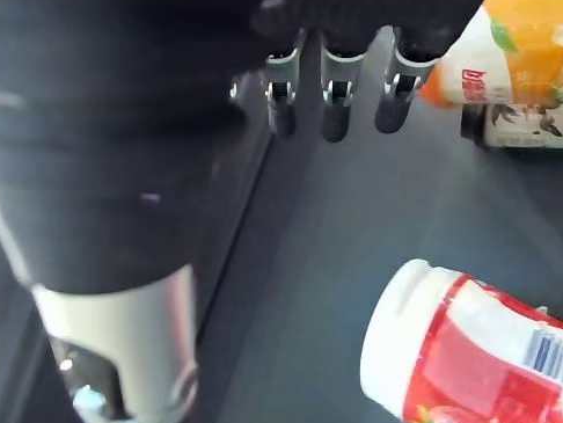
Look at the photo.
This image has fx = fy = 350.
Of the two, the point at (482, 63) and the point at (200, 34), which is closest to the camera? Looks like the point at (200, 34).
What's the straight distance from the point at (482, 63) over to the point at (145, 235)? roughly 19.5 cm
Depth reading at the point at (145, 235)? Around 6.4 cm.
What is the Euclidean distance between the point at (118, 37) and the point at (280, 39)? It comes to 3.0 cm.
